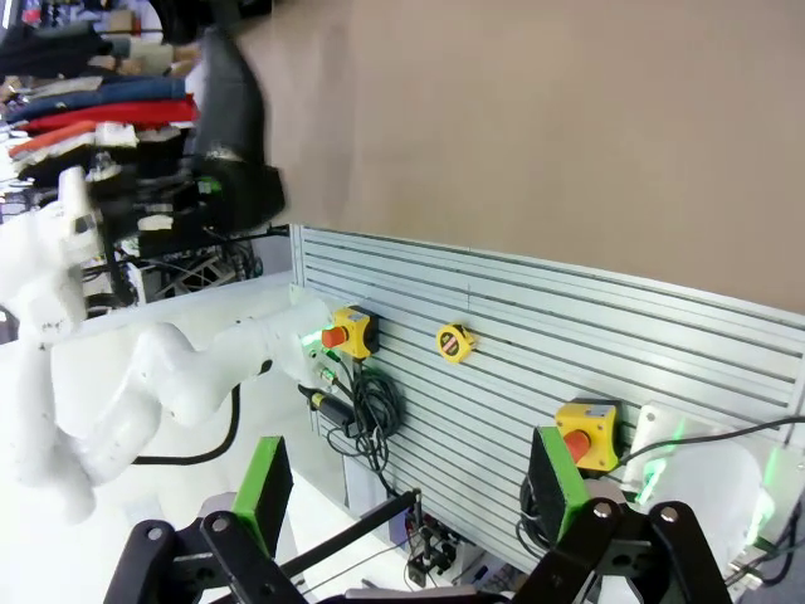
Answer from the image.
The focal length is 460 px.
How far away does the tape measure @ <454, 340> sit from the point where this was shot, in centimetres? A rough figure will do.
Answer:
around 71 centimetres
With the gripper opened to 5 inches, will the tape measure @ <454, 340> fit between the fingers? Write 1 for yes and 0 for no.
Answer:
1
